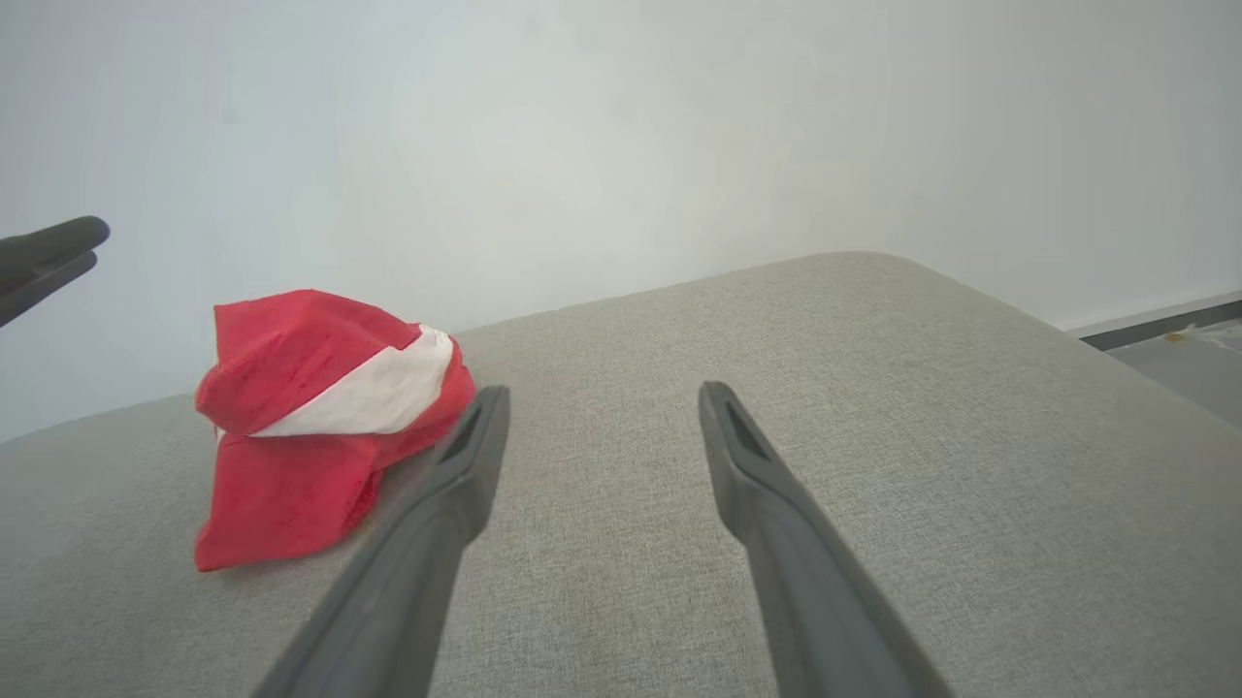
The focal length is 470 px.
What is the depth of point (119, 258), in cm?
56.4
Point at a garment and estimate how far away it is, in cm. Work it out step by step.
Pixel: (334, 394)
Edges: (333, 542), (335, 295)
Size in the image = √((335 - 333)² + (542 - 295)²) = 247 px
Real size ≈ 12.3 cm
Distance = focal length × real size / size in the image = 470 × 12.3 / 247 = 23.4 cm
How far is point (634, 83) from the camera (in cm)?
53.7
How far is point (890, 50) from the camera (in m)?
0.537
